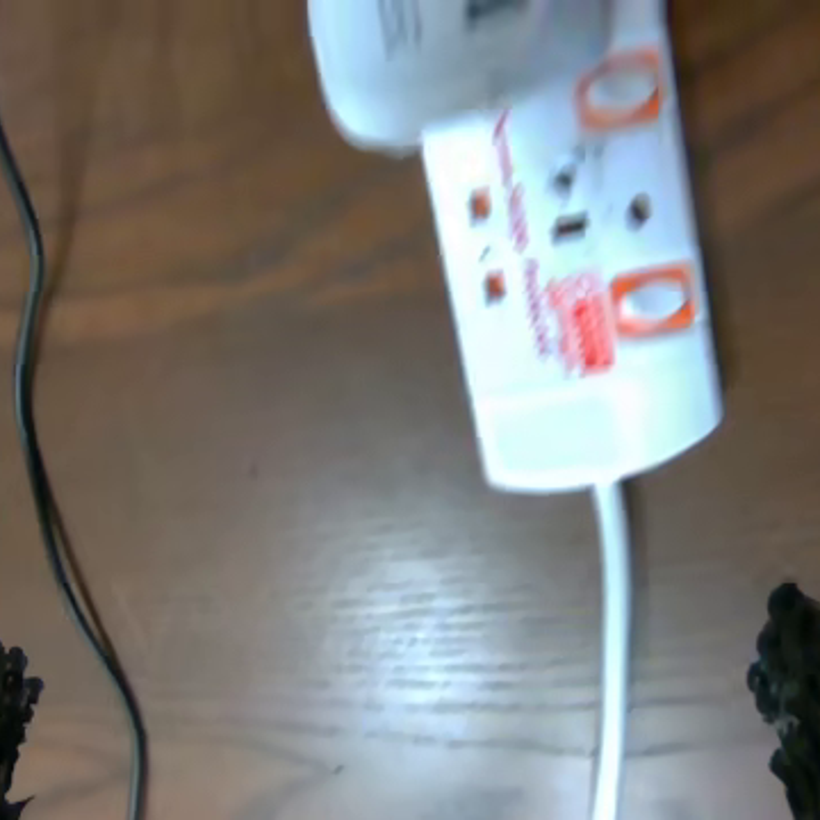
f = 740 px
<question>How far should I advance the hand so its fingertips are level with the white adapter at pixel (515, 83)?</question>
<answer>It's 10.9 centimeters.</answer>
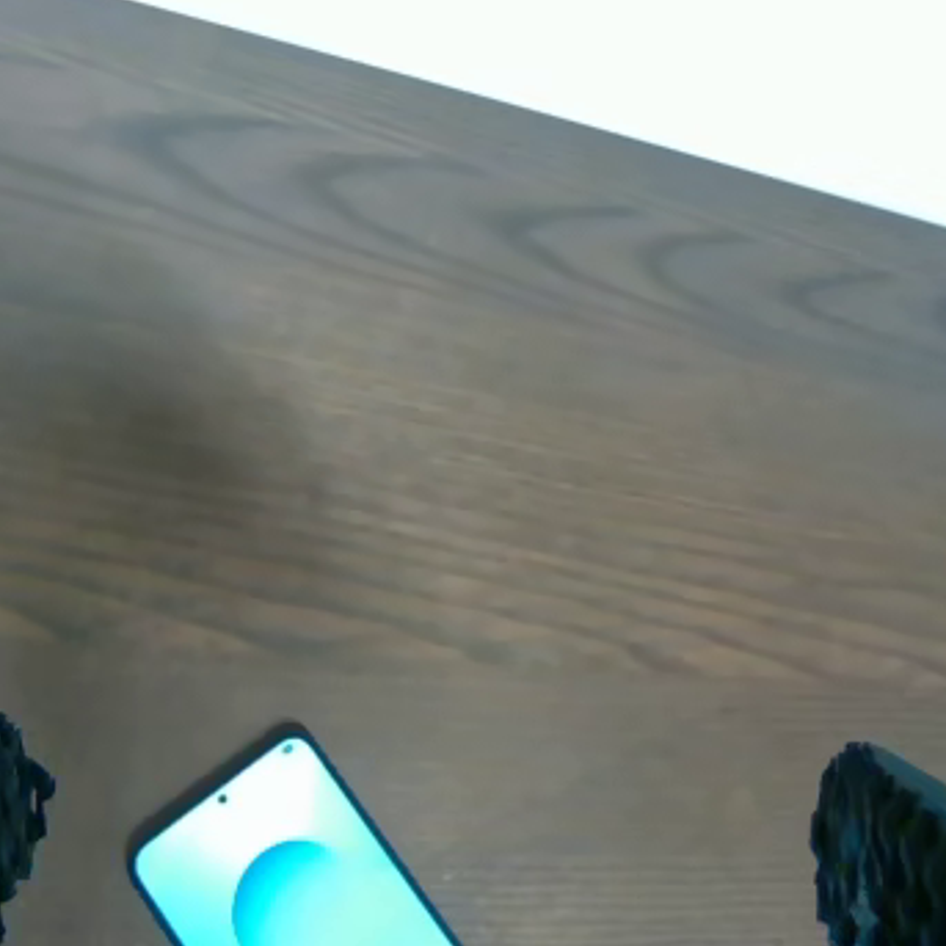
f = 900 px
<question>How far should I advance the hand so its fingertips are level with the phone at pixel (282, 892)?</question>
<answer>It's 14.0 centimeters.</answer>
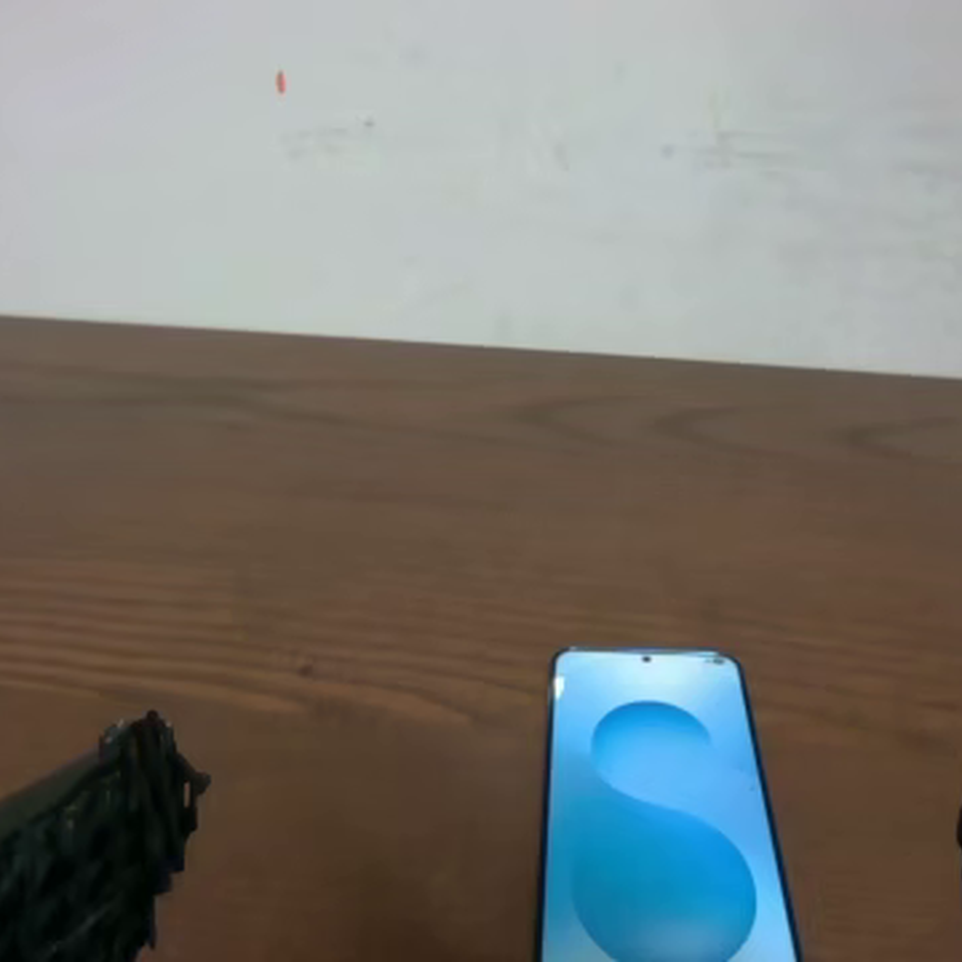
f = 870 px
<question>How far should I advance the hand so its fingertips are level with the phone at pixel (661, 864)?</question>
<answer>It's 11.6 centimeters.</answer>
